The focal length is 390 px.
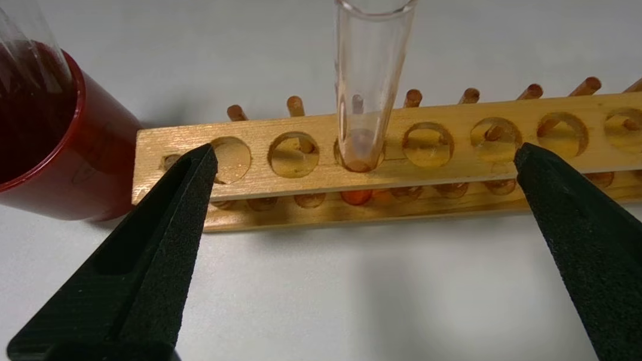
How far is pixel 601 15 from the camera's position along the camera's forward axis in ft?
0.905

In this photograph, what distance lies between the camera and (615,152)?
0.158m

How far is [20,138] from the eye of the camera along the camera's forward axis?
221mm

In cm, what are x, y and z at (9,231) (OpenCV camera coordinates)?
(-20.7, 3.3, 26.5)

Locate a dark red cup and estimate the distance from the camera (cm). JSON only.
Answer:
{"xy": [79, 159], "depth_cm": 18.9}

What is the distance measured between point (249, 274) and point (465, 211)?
137 millimetres

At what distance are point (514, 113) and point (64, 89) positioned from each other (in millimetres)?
214

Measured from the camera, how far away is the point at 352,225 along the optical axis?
0.245 meters

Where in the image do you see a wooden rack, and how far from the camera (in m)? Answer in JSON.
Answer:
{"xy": [592, 135], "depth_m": 0.160}

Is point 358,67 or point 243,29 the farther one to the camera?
point 243,29

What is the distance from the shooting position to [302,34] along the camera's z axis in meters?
0.292

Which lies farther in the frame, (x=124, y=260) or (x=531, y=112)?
(x=531, y=112)

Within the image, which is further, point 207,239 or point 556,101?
point 207,239

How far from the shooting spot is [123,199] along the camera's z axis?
0.788 ft

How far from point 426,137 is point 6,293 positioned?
10.77 inches

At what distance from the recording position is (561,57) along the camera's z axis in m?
0.268

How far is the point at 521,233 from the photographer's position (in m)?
0.234

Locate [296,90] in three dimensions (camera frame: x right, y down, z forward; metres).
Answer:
(-0.017, -0.065, 0.277)

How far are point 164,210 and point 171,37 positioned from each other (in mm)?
255
